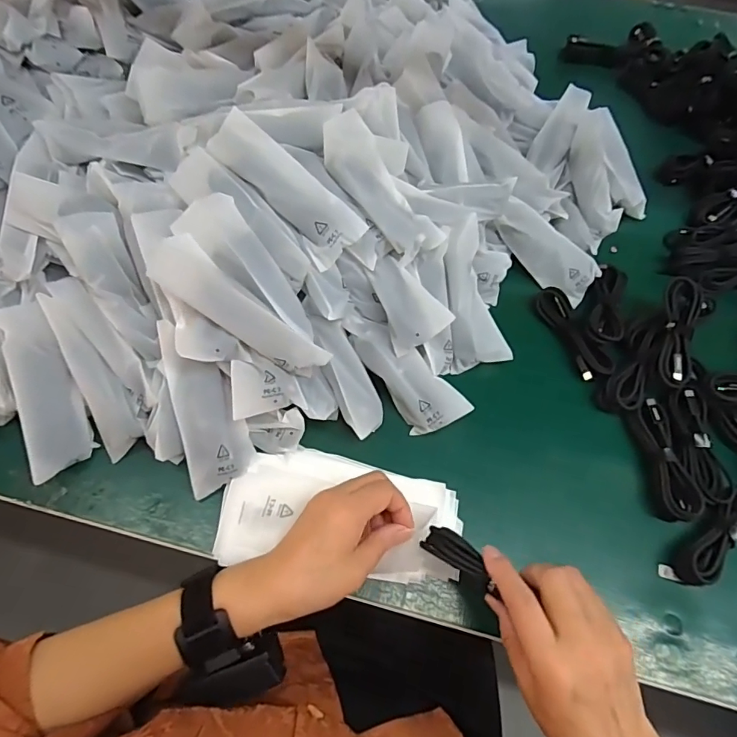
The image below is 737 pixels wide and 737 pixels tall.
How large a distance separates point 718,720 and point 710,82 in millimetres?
1211

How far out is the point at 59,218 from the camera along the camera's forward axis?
40.6 centimetres

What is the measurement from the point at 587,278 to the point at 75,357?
1.709 feet

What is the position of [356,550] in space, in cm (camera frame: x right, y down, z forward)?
(-0.8, 13.1, 33.7)

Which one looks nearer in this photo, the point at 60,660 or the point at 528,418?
the point at 60,660

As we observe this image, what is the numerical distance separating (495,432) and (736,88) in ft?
1.931

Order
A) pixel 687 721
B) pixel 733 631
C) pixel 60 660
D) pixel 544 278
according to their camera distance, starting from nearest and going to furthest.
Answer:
pixel 60 660 → pixel 733 631 → pixel 544 278 → pixel 687 721

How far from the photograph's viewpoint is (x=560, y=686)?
0.283 metres

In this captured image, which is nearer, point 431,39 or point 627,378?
point 627,378

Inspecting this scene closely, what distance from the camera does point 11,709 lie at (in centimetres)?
27.3

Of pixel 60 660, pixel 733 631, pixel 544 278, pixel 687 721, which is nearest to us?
pixel 60 660

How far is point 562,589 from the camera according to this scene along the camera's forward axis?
30.6 cm

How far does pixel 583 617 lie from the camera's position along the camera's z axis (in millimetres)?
297

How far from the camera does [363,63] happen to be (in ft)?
1.693

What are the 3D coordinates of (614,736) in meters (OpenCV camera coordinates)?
(0.148, 0.222, 0.281)

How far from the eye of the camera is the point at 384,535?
1.177 ft

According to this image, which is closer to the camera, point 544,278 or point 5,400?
point 5,400

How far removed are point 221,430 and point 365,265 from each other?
0.653 ft

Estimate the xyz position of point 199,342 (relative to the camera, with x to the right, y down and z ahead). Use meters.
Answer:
(-0.142, -0.022, 0.391)

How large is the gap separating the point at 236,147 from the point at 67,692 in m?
0.429

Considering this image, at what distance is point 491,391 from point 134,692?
37.9cm

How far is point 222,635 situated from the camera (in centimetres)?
30.9

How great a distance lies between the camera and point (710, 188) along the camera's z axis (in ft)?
1.937
